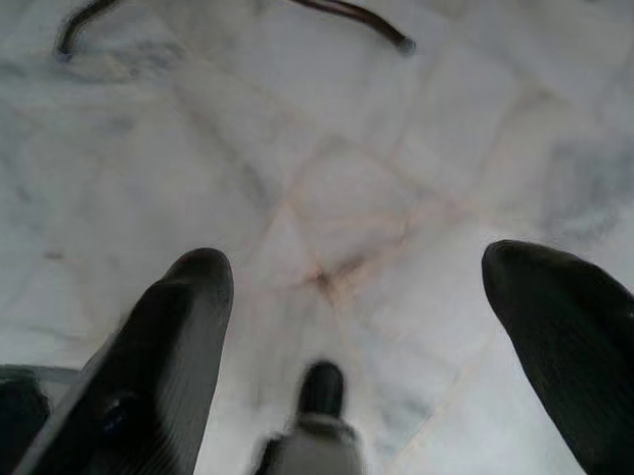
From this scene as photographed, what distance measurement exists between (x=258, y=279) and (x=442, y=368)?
32.0cm

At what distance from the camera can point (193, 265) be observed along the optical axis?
9.1 centimetres

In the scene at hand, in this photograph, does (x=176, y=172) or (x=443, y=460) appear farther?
(x=176, y=172)

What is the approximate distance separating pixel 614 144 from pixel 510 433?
518 mm

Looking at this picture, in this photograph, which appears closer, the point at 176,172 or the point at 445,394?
the point at 445,394

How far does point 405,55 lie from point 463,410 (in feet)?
2.04

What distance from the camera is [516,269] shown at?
8.8 cm

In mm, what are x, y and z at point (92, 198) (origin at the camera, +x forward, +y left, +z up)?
(805, 440, 76)

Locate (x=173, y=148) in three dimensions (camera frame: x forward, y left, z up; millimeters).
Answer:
(789, 276, 170)

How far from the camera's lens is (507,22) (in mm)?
818

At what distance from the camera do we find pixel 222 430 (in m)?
0.64

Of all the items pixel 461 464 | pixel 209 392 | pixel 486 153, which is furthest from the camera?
pixel 486 153

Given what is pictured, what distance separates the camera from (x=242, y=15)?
823mm

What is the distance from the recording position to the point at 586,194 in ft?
2.21

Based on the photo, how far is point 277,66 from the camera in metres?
0.79

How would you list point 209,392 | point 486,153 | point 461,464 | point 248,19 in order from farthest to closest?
point 248,19 → point 486,153 → point 461,464 → point 209,392

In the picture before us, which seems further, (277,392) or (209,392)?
(277,392)

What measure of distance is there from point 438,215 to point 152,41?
0.66m

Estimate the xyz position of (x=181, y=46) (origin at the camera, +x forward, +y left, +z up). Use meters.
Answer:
(0.821, 0.272, 0.384)

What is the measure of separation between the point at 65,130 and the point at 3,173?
0.15 metres

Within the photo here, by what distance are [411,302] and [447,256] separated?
3.69 inches

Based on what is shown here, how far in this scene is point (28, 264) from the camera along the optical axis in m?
0.79

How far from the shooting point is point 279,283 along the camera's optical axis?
26.46 inches
